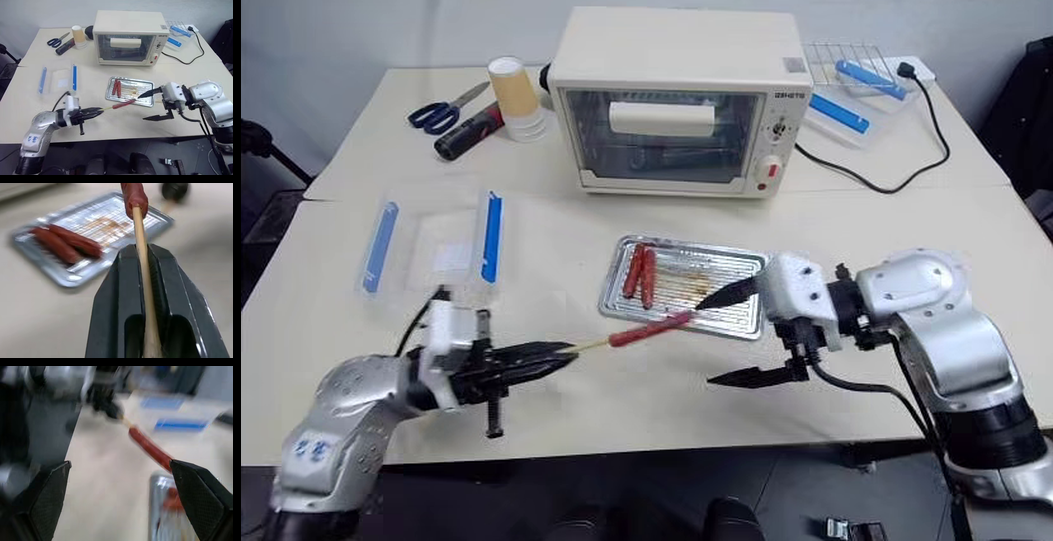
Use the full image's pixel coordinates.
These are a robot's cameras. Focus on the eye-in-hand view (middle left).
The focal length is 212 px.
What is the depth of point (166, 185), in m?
0.43
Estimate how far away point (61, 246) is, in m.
0.27
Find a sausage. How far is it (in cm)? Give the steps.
Position in the image: (132, 189)
Edges: (122, 191), (143, 187)
Span in the image = sqrt((143 - 122)**2 + (191 - 187)**2) = 21 px
True span ~ 1.5 cm
Depth = focal length * true span / span in the image = 212 * 1.5 / 21 = 15.1 cm
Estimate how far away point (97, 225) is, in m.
0.33
